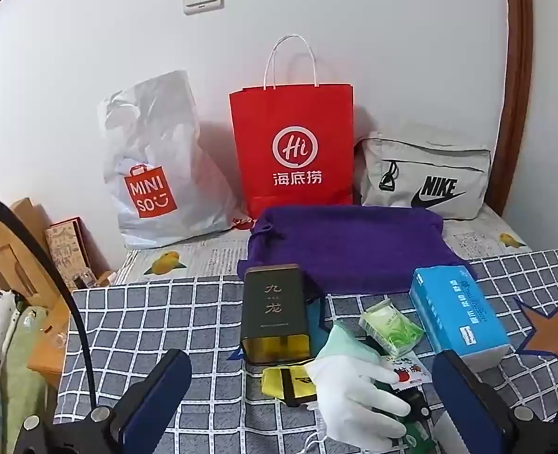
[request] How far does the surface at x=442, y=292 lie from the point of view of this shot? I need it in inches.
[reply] 12.8 in
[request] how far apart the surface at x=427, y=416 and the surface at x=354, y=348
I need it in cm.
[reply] 12.1 cm
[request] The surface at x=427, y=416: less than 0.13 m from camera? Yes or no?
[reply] No
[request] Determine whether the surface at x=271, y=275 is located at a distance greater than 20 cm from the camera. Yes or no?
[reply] Yes
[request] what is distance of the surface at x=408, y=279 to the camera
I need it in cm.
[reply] 39.4 cm
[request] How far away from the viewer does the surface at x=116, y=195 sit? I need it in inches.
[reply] 19.9 in
